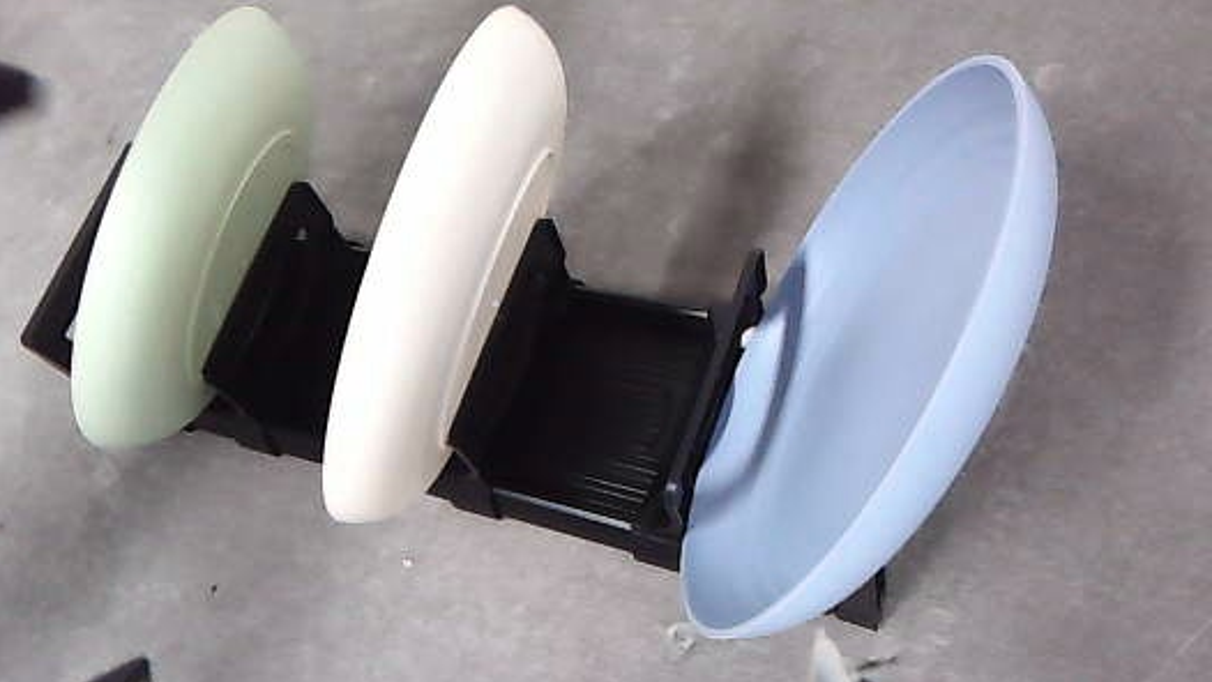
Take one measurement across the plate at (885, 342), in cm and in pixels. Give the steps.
Actual size ≈ 17.4 cm
Edge pixels: (740, 636), (1020, 78)
Apparent size = √((1020 − 740)² + (636 − 78)²) = 624 px
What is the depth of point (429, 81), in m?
0.58
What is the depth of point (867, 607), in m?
0.39
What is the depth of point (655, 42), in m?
0.54
